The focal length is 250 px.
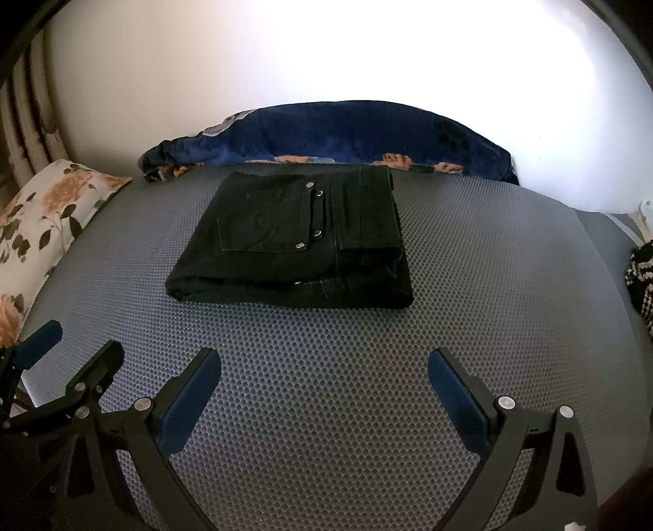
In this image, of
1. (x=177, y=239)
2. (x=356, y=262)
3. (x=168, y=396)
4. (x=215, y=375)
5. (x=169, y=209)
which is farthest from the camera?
(x=169, y=209)

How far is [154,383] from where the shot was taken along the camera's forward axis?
7.53 inches

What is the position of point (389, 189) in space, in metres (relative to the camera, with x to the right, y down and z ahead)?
(0.076, -0.099, 0.272)

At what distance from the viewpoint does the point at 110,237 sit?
1.174ft

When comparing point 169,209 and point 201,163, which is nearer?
point 169,209

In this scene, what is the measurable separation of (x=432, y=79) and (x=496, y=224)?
0.299m

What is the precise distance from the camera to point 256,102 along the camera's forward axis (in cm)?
42.6

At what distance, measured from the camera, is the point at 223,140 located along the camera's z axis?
40.4 centimetres

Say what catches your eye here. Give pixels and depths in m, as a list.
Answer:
- grey honeycomb-textured mat (327, 368): 0.203 m

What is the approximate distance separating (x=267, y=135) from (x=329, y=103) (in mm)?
127

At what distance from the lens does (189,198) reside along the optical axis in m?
0.404

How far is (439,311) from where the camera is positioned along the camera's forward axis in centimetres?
23.1

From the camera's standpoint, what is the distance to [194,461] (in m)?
0.147

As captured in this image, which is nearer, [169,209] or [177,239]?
[177,239]

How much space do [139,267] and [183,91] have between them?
1.441ft

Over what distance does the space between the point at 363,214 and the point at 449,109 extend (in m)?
0.350

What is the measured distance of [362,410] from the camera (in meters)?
0.179

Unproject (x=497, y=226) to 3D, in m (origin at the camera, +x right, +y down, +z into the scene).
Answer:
(0.264, -0.075, 0.311)
